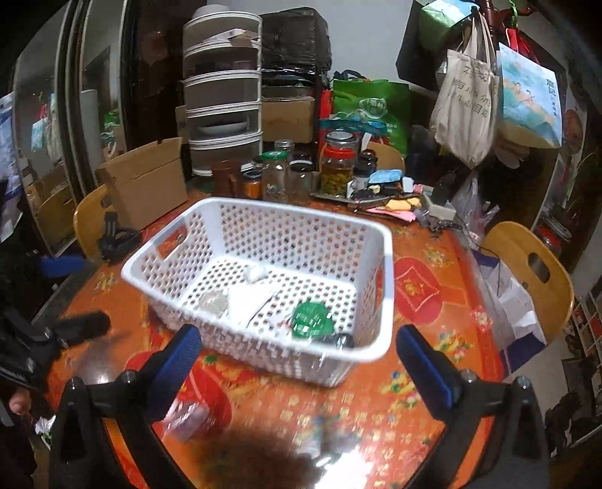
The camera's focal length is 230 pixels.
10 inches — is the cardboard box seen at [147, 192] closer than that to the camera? No
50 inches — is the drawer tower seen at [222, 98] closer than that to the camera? Yes
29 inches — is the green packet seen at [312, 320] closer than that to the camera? Yes
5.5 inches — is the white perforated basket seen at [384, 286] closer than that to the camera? No
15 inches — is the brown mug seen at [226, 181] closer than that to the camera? No
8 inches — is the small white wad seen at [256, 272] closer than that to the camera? No
